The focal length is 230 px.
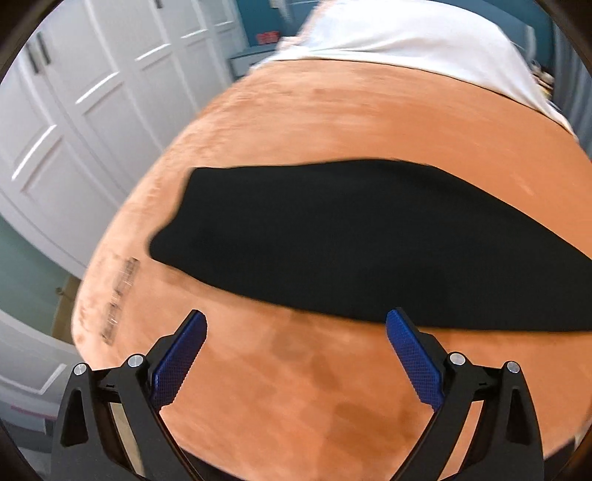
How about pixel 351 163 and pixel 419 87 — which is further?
pixel 419 87

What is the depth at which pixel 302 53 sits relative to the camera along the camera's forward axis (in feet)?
2.56

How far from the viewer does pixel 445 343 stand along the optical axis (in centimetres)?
17.9

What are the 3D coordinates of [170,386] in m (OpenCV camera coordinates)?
(-0.049, 0.053, 0.066)

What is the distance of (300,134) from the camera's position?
0.39 m

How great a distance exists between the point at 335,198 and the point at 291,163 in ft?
0.40

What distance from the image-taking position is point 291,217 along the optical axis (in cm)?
27.0

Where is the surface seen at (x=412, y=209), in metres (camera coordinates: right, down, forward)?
(0.138, -0.047, 0.248)

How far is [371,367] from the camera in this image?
18.4 cm

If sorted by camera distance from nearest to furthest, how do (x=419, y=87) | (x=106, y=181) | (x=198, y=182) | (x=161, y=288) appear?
(x=161, y=288) → (x=198, y=182) → (x=419, y=87) → (x=106, y=181)

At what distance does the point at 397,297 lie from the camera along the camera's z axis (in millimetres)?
206

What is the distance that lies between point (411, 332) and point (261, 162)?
0.35 metres

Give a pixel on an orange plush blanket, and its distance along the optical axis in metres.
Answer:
[333,122], 0.404 metres

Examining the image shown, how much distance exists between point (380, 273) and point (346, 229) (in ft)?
0.20

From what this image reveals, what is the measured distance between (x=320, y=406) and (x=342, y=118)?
47.6 cm

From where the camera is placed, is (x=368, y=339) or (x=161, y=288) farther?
(x=161, y=288)

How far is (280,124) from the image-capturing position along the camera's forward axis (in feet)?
1.40

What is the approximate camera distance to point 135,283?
0.27 meters

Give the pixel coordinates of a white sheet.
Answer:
[407,33]
